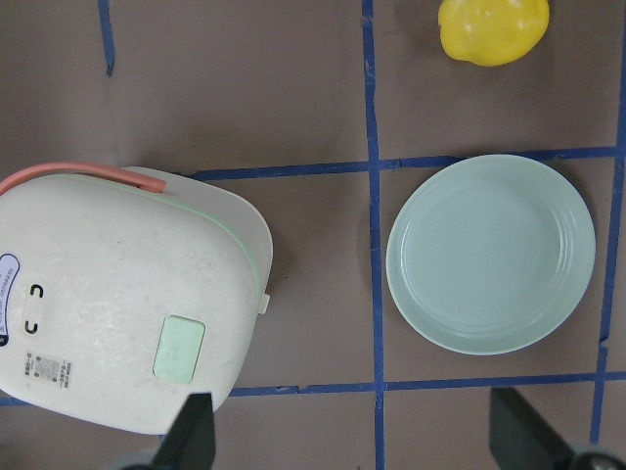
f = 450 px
- the button at x=181, y=333 grip opening (mm): 25
- the button at x=181, y=333 camera distance (mm): 286
